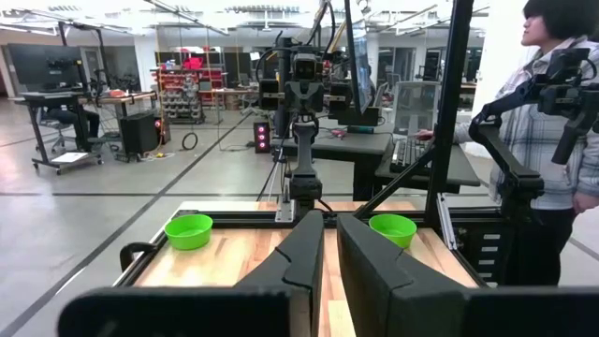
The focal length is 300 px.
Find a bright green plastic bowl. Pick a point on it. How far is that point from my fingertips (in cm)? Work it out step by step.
Where the fingertips would meet: pixel (330, 223), depth ≈ 11.0 cm
Bright green plastic bowl: pixel (394, 226), depth ≈ 74.1 cm
Ahead = object depth − fingertip depth = 74.1 − 11.0 = 63.1 cm
Right of the fingertips ≈ 21.5 cm
Down from the fingertips ≈ 11.8 cm
Distance = √(ahead² + right² + down²) = √(63.1² + 21.5² + 11.8²) = 67.7 cm
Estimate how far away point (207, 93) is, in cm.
400.5
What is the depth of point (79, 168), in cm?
307.7
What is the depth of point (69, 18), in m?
3.739
